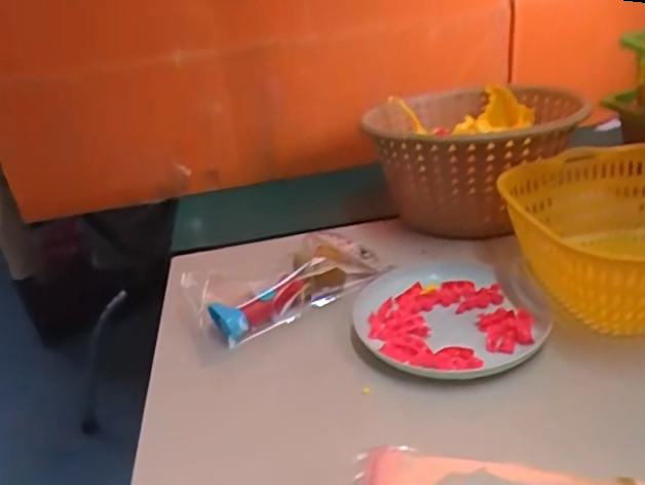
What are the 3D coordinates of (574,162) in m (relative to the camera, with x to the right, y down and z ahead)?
(0.232, -0.073, 0.532)

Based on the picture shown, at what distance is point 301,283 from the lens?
0.493 metres

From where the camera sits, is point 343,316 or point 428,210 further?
point 428,210

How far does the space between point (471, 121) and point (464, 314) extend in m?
0.275

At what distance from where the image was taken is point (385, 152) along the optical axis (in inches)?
22.39

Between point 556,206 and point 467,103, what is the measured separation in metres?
0.200

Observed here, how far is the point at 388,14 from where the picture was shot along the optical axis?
0.803 metres

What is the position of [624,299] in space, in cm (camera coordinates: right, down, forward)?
(20.5, 3.9, 39.1)

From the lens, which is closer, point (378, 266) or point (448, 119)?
point (378, 266)

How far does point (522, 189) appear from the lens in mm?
519

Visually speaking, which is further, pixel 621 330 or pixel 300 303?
pixel 300 303

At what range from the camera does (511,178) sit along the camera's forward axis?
20.11 inches

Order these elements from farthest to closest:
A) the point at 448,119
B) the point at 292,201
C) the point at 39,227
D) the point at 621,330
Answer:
the point at 39,227 > the point at 292,201 > the point at 448,119 > the point at 621,330

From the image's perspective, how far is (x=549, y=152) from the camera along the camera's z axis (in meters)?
0.523

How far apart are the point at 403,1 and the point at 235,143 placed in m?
0.314

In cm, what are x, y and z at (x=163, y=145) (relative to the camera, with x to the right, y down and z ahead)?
(-23.9, -14.6, 87.2)

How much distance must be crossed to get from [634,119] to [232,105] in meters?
0.482

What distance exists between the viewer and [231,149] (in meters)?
0.899

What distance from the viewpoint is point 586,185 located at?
0.527 meters

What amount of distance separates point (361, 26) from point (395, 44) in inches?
5.01

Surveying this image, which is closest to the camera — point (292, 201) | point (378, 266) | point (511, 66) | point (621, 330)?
point (621, 330)

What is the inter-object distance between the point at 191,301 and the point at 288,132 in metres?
0.479

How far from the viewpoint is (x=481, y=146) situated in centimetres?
50.6
